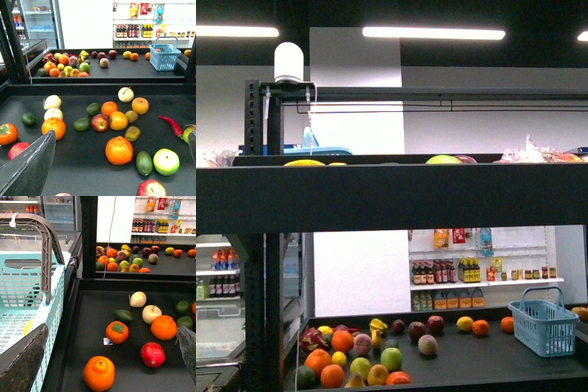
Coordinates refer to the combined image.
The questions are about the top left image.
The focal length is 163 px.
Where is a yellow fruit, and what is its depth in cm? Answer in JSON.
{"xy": [118, 120], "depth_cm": 69.7}
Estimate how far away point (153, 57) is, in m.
1.406
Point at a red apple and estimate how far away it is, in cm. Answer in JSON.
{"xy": [99, 122], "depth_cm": 68.7}
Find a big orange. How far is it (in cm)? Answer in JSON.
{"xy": [118, 150], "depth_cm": 54.3}
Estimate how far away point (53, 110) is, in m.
0.745
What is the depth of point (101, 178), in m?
0.536
